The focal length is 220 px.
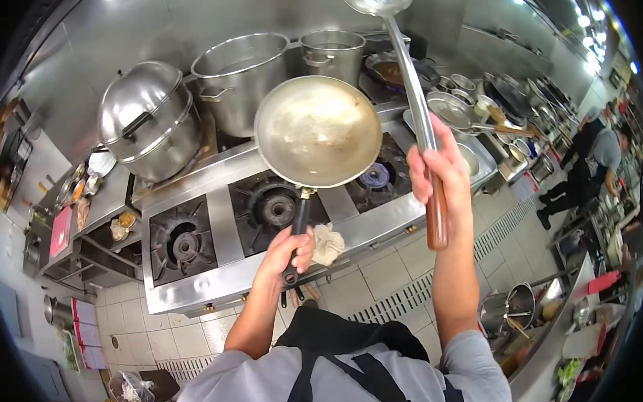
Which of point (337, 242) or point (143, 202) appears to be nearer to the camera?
point (337, 242)

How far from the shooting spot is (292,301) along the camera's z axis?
1194 millimetres

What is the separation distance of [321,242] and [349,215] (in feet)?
0.773

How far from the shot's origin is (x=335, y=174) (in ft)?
1.534

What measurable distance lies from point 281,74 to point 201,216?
588 mm

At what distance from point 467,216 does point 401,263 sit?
1.281 m

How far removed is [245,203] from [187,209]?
0.258m

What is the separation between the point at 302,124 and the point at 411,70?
334mm

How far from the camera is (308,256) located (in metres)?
0.383

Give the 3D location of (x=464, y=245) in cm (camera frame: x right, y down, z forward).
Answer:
(20.9, 6.6, 26.9)

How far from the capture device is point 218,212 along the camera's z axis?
748 millimetres

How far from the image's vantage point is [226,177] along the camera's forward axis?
2.710 ft

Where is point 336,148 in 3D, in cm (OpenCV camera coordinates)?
(3.6, -12.5, 51.8)

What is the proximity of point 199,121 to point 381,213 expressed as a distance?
0.798 meters

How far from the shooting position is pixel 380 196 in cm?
78.2

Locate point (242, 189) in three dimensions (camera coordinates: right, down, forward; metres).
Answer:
(-0.292, -0.043, 0.785)

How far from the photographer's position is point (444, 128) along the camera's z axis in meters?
0.256

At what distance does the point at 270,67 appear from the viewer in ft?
2.057

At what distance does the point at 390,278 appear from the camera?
54.45 inches
